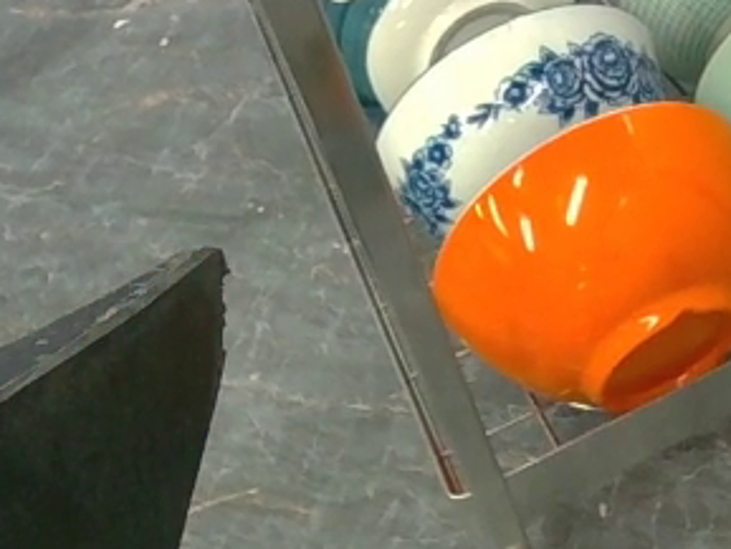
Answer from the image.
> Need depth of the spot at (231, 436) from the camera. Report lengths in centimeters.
It's about 48.1 cm away.
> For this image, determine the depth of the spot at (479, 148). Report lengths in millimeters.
365 mm or so.
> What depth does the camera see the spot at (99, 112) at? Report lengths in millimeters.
665 mm from the camera.
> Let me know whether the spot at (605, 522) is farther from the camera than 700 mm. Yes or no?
No.
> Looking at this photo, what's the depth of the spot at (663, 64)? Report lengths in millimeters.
Its depth is about 434 mm.
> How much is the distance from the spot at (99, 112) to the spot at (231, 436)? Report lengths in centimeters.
My estimate is 26.5 cm.
